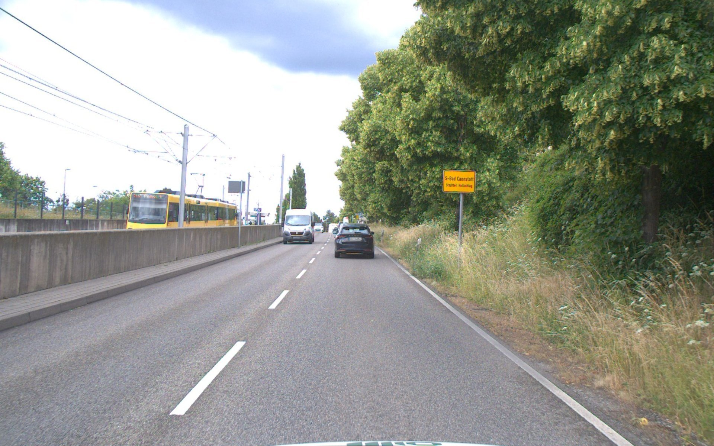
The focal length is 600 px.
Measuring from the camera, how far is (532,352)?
7.44 m

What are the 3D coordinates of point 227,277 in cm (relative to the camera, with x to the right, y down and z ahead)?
(-378, 156, 1678)

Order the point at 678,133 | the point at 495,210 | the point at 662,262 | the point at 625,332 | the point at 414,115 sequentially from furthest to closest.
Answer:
the point at 495,210
the point at 414,115
the point at 662,262
the point at 678,133
the point at 625,332

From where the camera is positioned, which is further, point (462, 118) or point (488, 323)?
point (462, 118)

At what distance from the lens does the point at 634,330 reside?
21.3ft

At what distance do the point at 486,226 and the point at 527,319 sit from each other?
12072 millimetres

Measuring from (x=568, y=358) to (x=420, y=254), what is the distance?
540 inches

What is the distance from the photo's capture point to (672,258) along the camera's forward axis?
9091 mm

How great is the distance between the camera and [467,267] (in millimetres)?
15836

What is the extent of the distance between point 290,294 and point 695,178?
8.29 meters

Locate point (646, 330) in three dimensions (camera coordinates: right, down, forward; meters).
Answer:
(2.87, 1.07, 6.07)

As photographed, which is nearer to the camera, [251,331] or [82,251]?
[251,331]

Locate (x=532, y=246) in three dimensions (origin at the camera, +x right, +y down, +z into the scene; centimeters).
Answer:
(480, 73, 1701)

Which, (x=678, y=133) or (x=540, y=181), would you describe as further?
(x=540, y=181)

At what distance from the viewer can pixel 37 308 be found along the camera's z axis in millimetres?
9464

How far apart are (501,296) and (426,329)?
10.4ft

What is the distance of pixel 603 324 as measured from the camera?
7300 mm

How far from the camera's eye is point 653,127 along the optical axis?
6.68 metres

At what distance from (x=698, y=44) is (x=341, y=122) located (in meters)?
34.6

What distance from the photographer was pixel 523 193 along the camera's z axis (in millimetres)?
24329

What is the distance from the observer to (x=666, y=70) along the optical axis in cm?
669

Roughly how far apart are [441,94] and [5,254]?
1530 centimetres

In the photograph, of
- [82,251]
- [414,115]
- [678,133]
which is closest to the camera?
[678,133]
